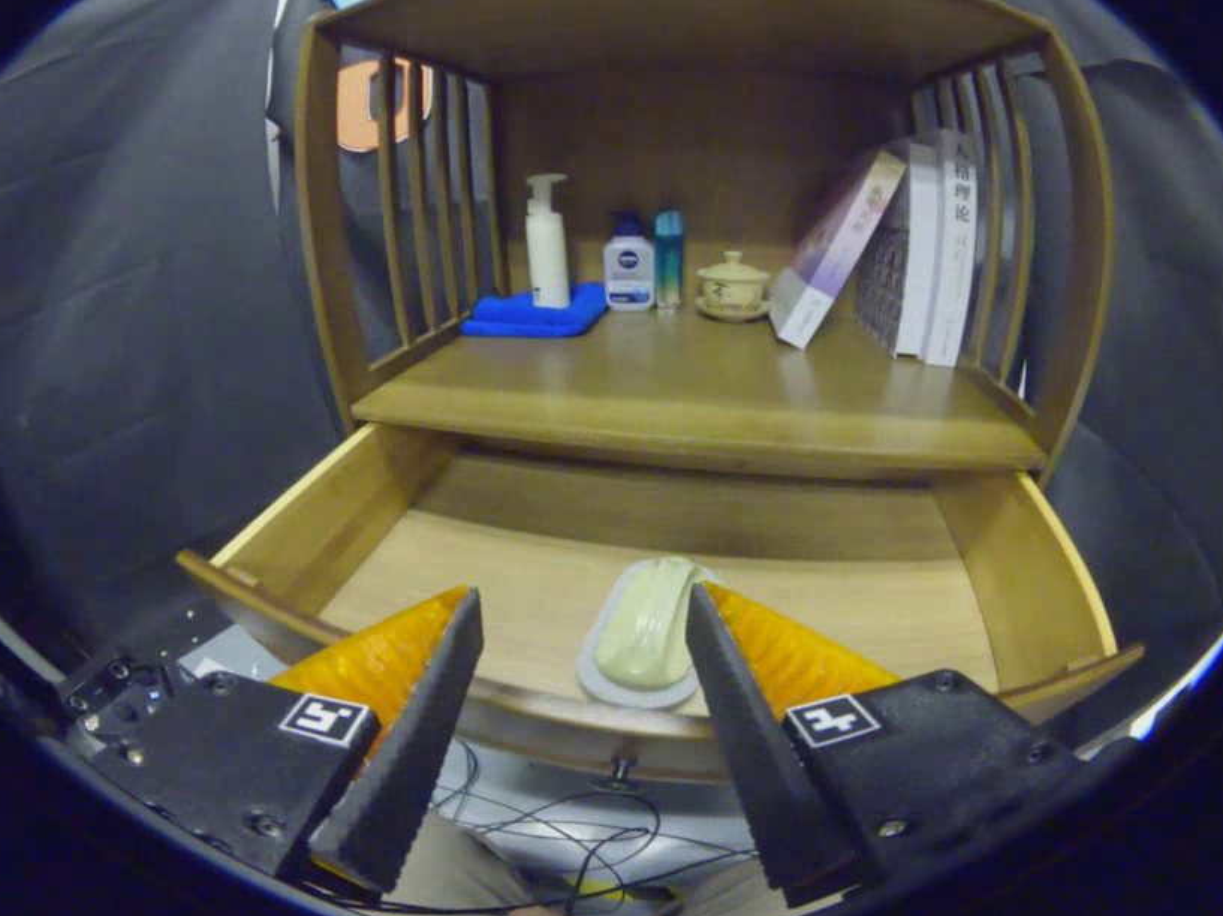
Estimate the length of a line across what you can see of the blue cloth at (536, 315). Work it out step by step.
Actual span ≈ 16.7 cm
Edges: (461, 326), (605, 306)
Span in pixels = √((605 - 461)² + (326 - 306)²) = 145 px
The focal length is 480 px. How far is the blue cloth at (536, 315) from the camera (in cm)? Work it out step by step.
Depth = focal length · actual span / span in pixels = 480 · 16.7 / 145 = 55.3 cm
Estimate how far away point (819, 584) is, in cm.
30.6
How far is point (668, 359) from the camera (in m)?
0.423
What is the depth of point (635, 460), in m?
0.461
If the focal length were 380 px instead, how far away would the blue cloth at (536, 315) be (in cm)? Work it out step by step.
Depth = focal length · actual span / span in pixels = 380 · 16.7 / 145 = 43.8 cm
